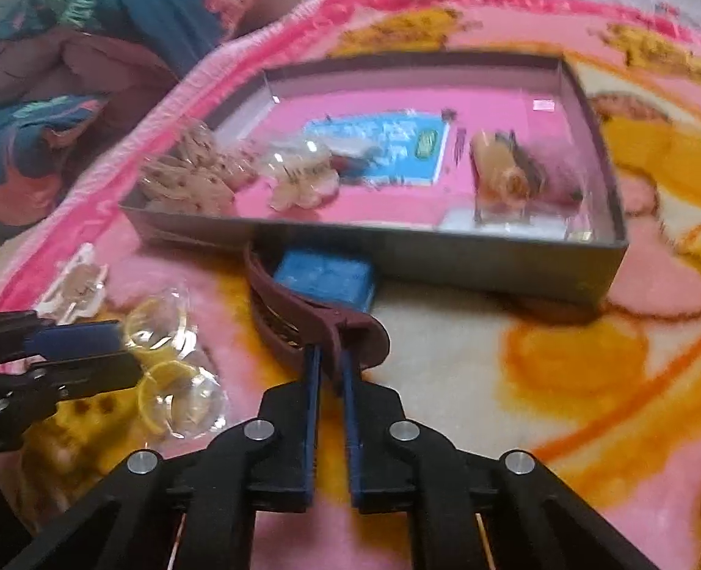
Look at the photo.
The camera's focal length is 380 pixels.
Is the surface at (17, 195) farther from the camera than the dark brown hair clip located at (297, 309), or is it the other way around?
the surface at (17, 195)
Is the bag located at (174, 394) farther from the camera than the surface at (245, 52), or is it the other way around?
the surface at (245, 52)
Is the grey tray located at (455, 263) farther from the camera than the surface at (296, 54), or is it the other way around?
the surface at (296, 54)
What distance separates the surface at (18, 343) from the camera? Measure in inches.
5.6in
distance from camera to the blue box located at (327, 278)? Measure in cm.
16.3cm
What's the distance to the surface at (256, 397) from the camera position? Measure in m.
0.155m
